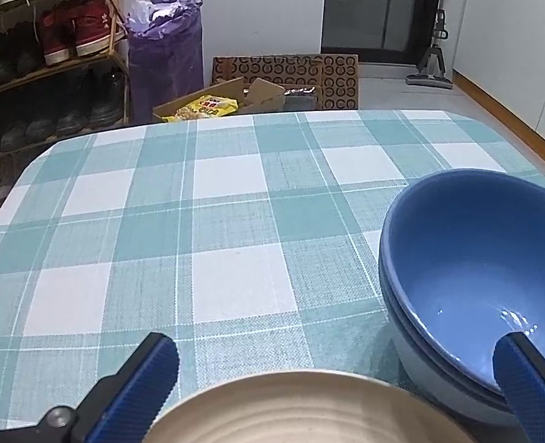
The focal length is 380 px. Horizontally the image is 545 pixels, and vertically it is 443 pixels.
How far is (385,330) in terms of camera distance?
0.818 ft

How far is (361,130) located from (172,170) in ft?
0.81

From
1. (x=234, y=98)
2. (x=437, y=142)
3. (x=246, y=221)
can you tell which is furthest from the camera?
(x=234, y=98)

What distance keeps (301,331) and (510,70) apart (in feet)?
5.68

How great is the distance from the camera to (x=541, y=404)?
0.217ft

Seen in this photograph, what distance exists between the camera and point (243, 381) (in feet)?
0.58

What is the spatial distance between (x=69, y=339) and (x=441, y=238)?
278 mm

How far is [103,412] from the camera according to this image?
0.07m

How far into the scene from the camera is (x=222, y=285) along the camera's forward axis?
11.31 inches

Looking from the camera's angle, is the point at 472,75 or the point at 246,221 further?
the point at 472,75

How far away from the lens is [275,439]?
0.598 ft

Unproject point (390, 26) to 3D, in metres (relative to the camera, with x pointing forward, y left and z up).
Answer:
(1.747, -0.591, 1.048)

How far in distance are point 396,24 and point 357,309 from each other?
194.3cm

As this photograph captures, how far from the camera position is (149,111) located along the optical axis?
93.4 cm

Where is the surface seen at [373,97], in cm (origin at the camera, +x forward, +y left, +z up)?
(168.6, -46.9, 59.5)

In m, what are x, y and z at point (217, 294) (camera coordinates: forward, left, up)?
(0.280, 0.043, -0.055)

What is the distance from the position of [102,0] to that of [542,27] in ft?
5.28

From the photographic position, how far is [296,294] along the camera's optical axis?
278 millimetres

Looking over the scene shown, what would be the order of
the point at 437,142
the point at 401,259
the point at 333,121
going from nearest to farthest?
the point at 401,259 < the point at 437,142 < the point at 333,121

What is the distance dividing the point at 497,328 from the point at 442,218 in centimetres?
8.8

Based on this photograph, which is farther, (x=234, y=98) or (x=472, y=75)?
(x=472, y=75)

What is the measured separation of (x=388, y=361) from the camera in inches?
9.03

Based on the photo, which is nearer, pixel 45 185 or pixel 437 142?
pixel 45 185
